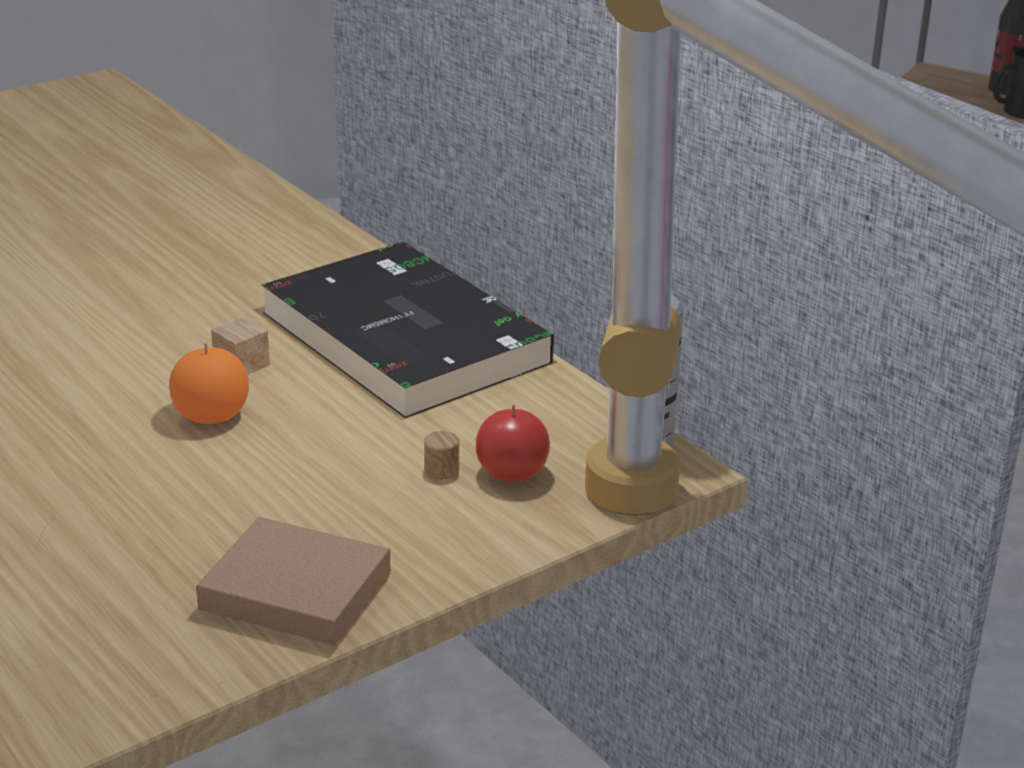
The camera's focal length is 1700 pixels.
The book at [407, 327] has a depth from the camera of 1.56m.
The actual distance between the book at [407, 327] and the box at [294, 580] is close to 0.38m.
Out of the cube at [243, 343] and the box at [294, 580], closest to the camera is the box.
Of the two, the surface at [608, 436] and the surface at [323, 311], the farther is the surface at [323, 311].
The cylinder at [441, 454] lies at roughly 1.38m from the camera.
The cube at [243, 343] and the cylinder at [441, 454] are 0.25m apart.
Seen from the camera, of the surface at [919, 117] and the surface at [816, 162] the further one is the surface at [816, 162].
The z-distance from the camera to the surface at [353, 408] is 1.49m.
